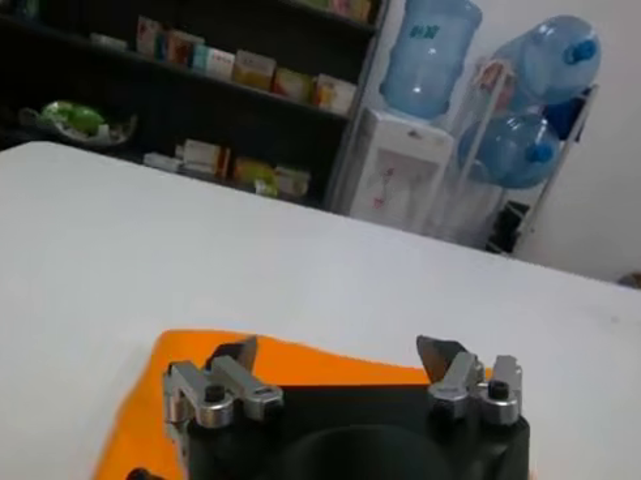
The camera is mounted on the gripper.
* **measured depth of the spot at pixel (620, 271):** 2.15 meters
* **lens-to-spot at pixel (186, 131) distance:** 1.76 meters
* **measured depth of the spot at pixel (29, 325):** 0.29 meters
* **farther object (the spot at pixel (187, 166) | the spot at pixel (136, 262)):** The spot at pixel (187, 166)
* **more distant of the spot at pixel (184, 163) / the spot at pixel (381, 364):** The spot at pixel (184, 163)
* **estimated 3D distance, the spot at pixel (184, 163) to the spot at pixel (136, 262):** 1.36 meters
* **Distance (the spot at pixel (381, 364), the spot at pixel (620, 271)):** 2.32 meters
